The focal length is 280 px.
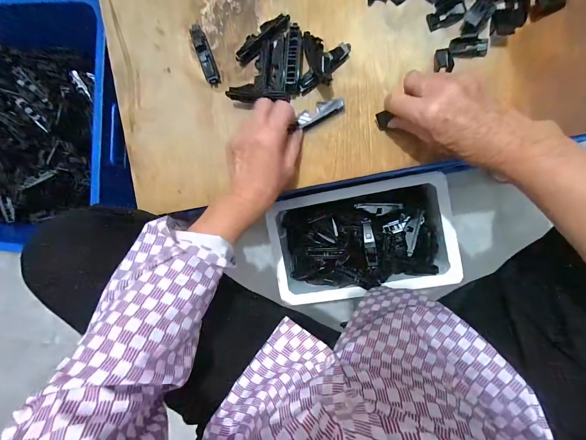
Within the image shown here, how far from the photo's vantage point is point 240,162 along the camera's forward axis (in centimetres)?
32.0

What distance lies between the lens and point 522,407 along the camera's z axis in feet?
0.885

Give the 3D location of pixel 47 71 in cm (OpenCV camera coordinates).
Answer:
(-49.5, -30.0, 56.5)

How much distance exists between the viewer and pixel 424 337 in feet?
1.070

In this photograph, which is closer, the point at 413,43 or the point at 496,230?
the point at 413,43

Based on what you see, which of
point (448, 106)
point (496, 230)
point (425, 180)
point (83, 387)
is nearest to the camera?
point (83, 387)

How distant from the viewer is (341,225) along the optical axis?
1.656ft

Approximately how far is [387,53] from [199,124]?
25.9 centimetres

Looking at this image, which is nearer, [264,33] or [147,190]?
[264,33]

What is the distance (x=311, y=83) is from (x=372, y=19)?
109 millimetres

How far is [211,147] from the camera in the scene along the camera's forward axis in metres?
0.384

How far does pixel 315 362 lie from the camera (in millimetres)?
313

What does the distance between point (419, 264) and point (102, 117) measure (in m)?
0.555

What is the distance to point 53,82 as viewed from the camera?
576 mm

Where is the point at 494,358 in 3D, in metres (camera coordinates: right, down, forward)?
(0.211, 0.144, 0.293)

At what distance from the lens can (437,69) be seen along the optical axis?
333mm

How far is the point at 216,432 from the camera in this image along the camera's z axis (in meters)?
0.310

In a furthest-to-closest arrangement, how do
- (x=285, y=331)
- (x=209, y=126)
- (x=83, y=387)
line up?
(x=209, y=126) → (x=285, y=331) → (x=83, y=387)

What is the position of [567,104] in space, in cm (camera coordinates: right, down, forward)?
(32.4, -13.7, 33.0)

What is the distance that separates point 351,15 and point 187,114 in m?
0.249

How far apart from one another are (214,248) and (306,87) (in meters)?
0.231

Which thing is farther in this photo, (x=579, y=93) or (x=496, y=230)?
(x=496, y=230)

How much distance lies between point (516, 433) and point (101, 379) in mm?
381
